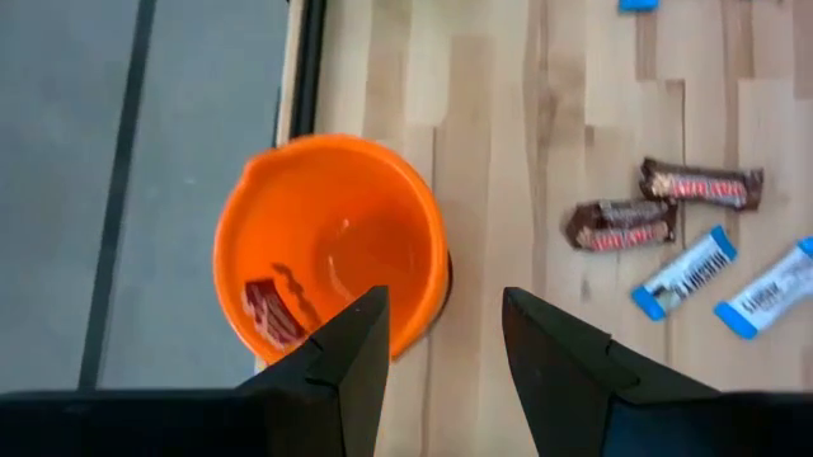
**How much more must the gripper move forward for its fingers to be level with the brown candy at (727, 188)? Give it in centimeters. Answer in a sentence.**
The along-axis distance from the fingertips to the brown candy at (727, 188) works out to 24.1 cm.

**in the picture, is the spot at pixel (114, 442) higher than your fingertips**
No.

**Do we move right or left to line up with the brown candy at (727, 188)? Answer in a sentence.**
Horizontally, the brown candy at (727, 188) is offset from the gripper to the right.

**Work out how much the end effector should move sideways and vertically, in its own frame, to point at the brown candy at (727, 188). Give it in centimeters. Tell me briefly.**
Move 25.7 cm to the right and 2.7 cm down.

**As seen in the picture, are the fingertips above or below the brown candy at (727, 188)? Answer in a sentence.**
In the picture, the fingertips are below the brown candy at (727, 188).

